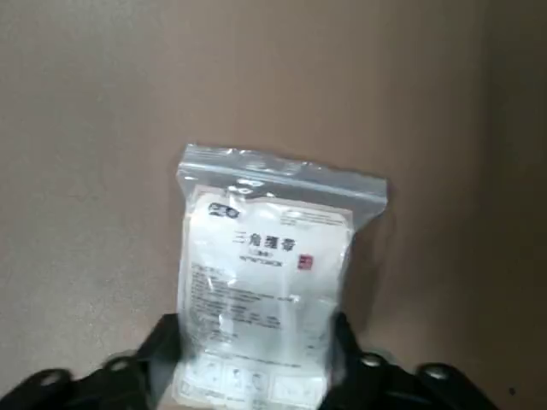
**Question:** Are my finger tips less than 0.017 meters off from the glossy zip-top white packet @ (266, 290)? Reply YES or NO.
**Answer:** NO.

